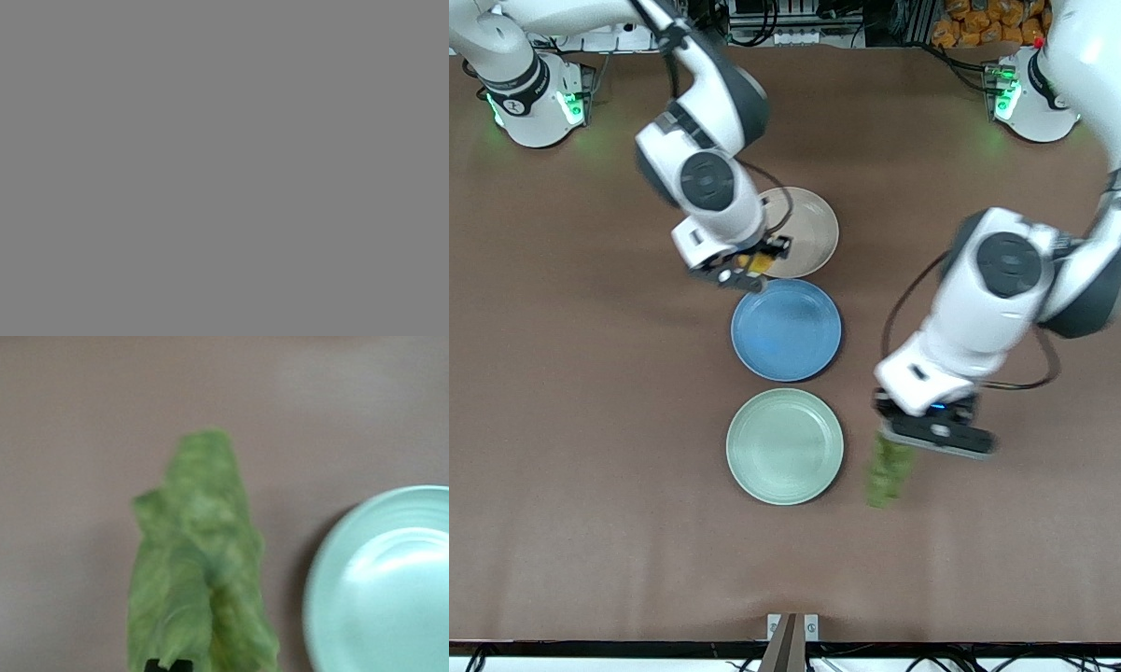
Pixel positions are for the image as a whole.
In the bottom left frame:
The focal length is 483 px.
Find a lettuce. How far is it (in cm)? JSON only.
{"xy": [201, 572], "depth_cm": 16.6}
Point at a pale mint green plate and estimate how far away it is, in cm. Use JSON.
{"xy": [435, 619], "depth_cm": 37.0}
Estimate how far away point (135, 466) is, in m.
0.382
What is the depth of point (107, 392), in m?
0.389
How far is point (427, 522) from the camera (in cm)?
37.4
